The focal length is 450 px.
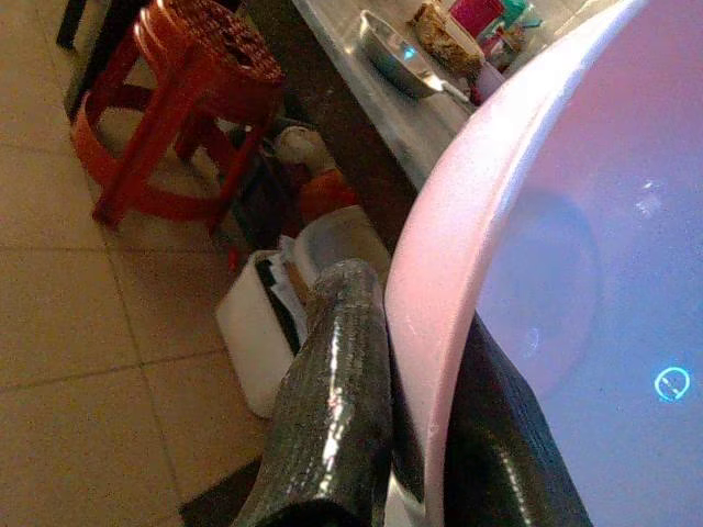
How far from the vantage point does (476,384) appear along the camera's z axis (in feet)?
0.20

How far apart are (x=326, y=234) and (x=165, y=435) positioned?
20.31 inches

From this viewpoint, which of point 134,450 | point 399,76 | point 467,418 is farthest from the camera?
point 134,450

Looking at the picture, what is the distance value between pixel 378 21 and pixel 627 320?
581 millimetres

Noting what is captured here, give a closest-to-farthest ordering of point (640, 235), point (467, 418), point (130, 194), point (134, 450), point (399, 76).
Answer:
point (467, 418)
point (640, 235)
point (399, 76)
point (134, 450)
point (130, 194)

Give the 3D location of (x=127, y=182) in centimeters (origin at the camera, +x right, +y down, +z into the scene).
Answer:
(-47.7, -16.2, 93.6)

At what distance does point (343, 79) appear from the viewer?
50.9cm

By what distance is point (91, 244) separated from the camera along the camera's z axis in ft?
3.15

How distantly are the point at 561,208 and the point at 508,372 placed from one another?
0.08 m

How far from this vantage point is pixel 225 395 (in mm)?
933

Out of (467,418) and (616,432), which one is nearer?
(467,418)

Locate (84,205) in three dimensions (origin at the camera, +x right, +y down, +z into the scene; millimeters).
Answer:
(-615, -122, 1009)

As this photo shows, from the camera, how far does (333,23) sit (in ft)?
1.82

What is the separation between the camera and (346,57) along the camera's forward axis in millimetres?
510

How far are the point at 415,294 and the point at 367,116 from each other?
45.6cm

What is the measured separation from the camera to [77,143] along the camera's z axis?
1054mm

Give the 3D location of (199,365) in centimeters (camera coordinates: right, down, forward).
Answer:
(-32.6, 22.6, 94.1)

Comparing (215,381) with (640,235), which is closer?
(640,235)

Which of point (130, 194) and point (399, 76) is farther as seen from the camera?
point (130, 194)

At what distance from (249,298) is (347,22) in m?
0.58

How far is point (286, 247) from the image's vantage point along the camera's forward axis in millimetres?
964

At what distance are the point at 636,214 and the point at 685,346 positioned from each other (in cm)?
4.7

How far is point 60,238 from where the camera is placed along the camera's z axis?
92.3 centimetres
